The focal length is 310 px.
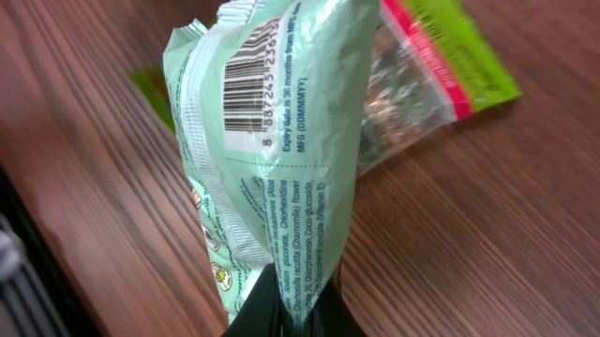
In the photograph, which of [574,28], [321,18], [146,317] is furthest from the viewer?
[146,317]

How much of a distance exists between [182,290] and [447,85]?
212 millimetres

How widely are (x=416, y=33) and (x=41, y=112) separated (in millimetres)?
315

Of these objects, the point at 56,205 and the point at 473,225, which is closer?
the point at 473,225

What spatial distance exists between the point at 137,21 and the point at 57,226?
0.617ft

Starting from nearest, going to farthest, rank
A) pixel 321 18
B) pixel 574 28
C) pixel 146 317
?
pixel 321 18
pixel 574 28
pixel 146 317

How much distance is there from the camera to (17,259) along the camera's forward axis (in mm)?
261

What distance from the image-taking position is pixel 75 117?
25.6 centimetres

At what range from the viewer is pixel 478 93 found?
0.139 meters

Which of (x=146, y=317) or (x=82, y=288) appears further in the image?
(x=82, y=288)

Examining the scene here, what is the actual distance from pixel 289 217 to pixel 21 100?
343 millimetres

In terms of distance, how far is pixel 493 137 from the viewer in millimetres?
150

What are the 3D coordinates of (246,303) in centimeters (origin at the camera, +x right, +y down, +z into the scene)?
(-1.1, 3.0, 6.8)

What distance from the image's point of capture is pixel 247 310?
6.4 centimetres

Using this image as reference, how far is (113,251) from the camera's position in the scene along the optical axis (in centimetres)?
24.0

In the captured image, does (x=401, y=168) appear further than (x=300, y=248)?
Yes

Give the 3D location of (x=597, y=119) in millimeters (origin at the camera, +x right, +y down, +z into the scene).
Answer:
(135, -22, 136)

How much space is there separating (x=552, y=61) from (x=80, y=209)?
13.16 inches

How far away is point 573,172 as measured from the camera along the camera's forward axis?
0.455ft

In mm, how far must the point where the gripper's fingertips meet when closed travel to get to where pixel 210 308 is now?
142

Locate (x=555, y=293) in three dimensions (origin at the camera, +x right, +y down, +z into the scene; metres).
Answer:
(0.121, 0.059, 0.141)

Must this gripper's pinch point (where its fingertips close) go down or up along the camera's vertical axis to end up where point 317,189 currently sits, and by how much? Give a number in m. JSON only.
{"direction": "up", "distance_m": 0.030}

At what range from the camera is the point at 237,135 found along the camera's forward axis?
2.71 inches

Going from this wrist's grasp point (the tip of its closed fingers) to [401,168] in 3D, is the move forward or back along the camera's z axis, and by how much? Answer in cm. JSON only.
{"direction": "forward", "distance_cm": 7.0}

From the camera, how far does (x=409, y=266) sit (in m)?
0.164

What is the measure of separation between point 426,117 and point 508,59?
5.2 cm

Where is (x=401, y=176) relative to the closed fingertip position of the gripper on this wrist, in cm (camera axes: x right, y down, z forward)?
(5.7, -3.0, 7.0)
